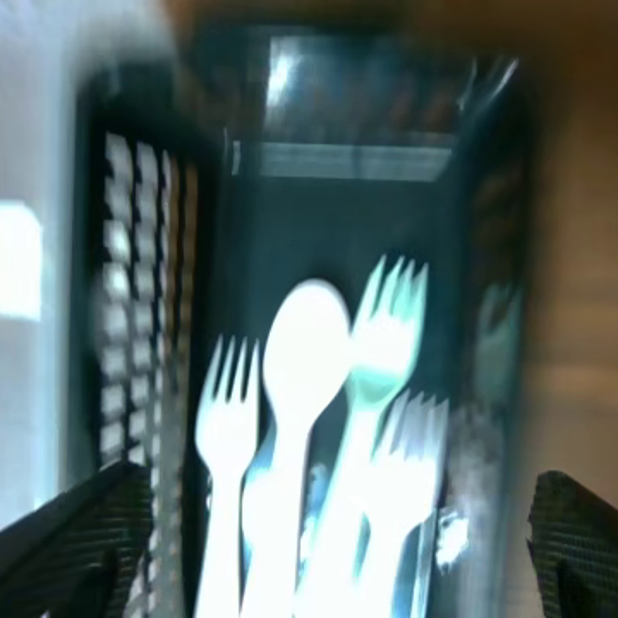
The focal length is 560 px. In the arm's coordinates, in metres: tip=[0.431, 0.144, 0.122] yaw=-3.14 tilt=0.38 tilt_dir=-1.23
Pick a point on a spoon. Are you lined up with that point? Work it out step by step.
Spoon: pixel (309, 354)
Going straight down, the gripper lands at: (380, 371)
Error right in the image ≈ -0.027 m
Error up in the image ≈ 0.007 m
Image right, in the arm's axes = (cos(yaw), sin(yaw)) = (cos(-3.14), sin(-3.14)) = (-1.000, -0.002)
Image up, in the arm's axes = (-sin(yaw), cos(yaw)) = (0.002, -1.000)
Move = error right × image right + error up × image up = -0.027 × (-1.000, -0.002) + 0.007 × (0.002, -1.000) = (0.027, -0.007) m
New position = tip + move = (0.431, 0.144) + (0.027, -0.007) = (0.458, 0.137) m
Length of the move = √(0.027² + (-0.007)²) = 0.028 m
Lined up (within 0.02 m)? 0.028 ≥ 0.02, so no
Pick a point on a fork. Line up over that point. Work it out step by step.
Fork: pixel (400, 488)
Going straight down, the gripper lands at: (380, 371)
Error right in the image ≈ 0.009 m
Error up in the image ≈ -0.046 m
Image right, in the arm's axes = (cos(yaw), sin(yaw)) = (cos(-3.14), sin(-3.14)) = (-1.000, -0.002)
Image up, in the arm's axes = (-sin(yaw), cos(yaw)) = (0.002, -1.000)
Move = error right × image right + error up × image up = 0.009 × (-1.000, -0.002) + (-0.046) × (0.002, -1.000) = (-0.009, 0.046) m
New position = tip + move = (0.431, 0.144) + (-0.009, 0.046) = (0.422, 0.190) m
Length of the move = √((-0.009)² + 0.046²) = 0.047 m
Already lined up (within 0.02 m)? 0.047 ≥ 0.02, so no
